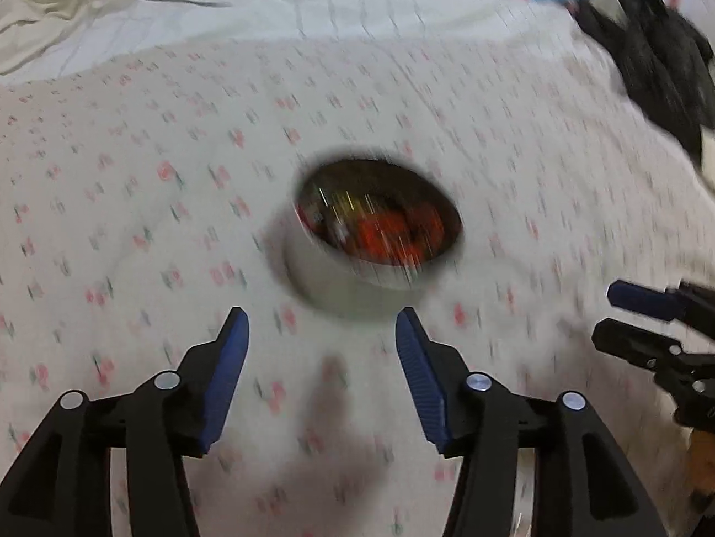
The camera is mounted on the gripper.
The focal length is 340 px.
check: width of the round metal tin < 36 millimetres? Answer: no
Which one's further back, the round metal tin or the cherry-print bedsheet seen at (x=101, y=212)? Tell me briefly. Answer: Looks like the cherry-print bedsheet.
